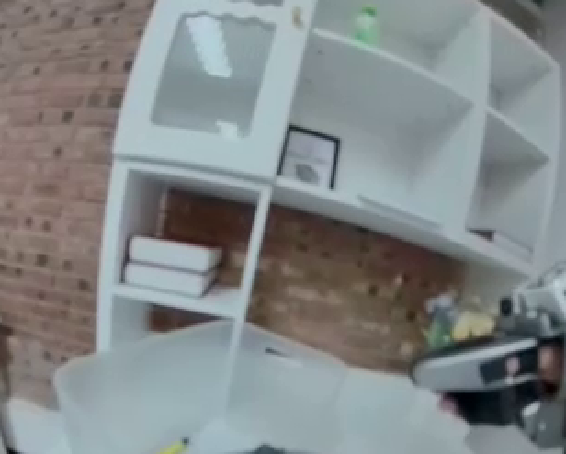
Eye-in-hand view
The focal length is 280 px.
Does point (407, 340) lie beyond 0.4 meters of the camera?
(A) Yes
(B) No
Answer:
A
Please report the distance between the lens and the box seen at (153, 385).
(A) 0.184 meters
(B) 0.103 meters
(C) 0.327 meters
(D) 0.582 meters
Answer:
C
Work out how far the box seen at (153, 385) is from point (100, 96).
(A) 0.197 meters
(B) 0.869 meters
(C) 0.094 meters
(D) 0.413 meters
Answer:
B
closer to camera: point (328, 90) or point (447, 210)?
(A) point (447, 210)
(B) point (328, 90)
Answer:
A
